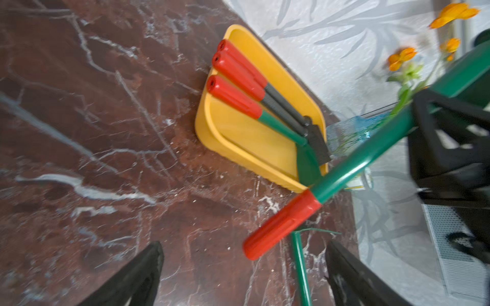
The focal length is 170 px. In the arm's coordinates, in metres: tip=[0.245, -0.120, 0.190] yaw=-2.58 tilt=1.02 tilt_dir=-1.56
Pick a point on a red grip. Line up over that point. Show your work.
Red grip: at (302, 207)
Spot straight below the gripper: (154, 231)
Gap right in the image ~ 0.116 m
Gap up in the image ~ 0.025 m
Image right, in the arm's axes = (cos(yaw), sin(yaw)) = (cos(-2.58), sin(-2.58)) = (-0.846, -0.533)
Image up, in the arm's axes = (-sin(yaw), cos(yaw)) = (0.533, -0.846)
Move = gap right * image right + gap up * image up = 0.116 * (-0.846, -0.533) + 0.025 * (0.533, -0.846) = (-0.085, -0.083) m
Target = tip + move = (0.245, -0.120) + (-0.085, -0.083) = (0.160, -0.203) m
Distance to move = sqrt((-0.085)**2 + (-0.083)**2) = 0.119 m
Lined up already (within 0.02 m)? 0.119 >= 0.02, so no
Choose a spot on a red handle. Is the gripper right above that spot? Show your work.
Red handle: at (225, 46)
Spot straight below the gripper: (154, 231)
Gap right in the image ~ 0.035 m
Gap up in the image ~ 0.241 m
Image right, in the arm's axes = (cos(yaw), sin(yaw)) = (cos(-2.58), sin(-2.58)) = (-0.846, -0.533)
Image up, in the arm's axes = (-sin(yaw), cos(yaw)) = (0.533, -0.846)
Move = gap right * image right + gap up * image up = 0.035 * (-0.846, -0.533) + 0.241 * (0.533, -0.846) = (0.099, -0.223) m
Target = tip + move = (0.245, -0.120) + (0.099, -0.223) = (0.344, -0.343) m
Distance to move = sqrt(0.099**2 + (-0.223)**2) = 0.244 m
Lined up (within 0.02 m)? 0.244 >= 0.02, so no
